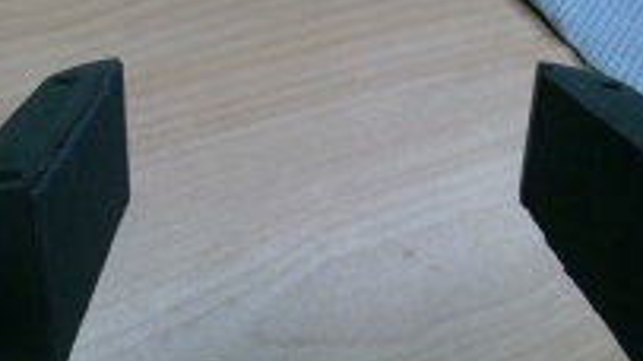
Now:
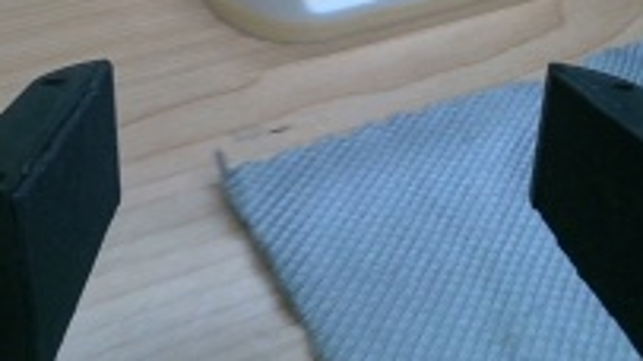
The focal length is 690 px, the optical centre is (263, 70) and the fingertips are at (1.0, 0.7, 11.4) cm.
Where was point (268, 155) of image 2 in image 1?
out of view
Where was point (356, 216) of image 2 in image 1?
out of view
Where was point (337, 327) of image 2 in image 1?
[595, 48]
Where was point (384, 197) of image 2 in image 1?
out of view
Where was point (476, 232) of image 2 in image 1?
out of view
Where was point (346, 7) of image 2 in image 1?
out of view
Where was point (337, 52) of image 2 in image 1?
out of view
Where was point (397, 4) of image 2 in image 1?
out of view
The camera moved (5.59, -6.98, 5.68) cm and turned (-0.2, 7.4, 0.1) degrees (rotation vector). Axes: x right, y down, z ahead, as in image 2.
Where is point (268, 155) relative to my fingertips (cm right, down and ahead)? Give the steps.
Same point in image 1: out of view, so can't triangulate
Estimated depth ~ 20.1 cm
Right of the camera = (x - centre x) * depth / focal length = (268 - 263) * 20.1 / 690 = 0.1 cm
Down from the camera = (y - centre y) * depth / focal length = (155 - 70) * 20.1 / 690 = 2.5 cm
From the fingertips = (right, down, depth) - fingertips = (0.1, 2.5, 20.1) - (1.0, 0.7, 11.4) = (-0.9, 1.8, 8.7) cm
Between the fingers? no
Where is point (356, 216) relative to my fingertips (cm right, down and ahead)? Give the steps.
Same point in image 1: out of view, so can't triangulate
Estimated depth ~ 18.8 cm
Right of the camera = (x - centre x) * depth / focal length = (356 - 263) * 18.8 / 690 = 2.5 cm
Down from the camera = (y - centre y) * depth / focal length = (216 - 70) * 18.8 / 690 = 4.0 cm
From the fingertips = (right, down, depth) - fingertips = (2.5, 4.0, 18.8) - (1.0, 0.7, 11.4) = (1.5, 3.3, 7.4) cm
Between the fingers? no
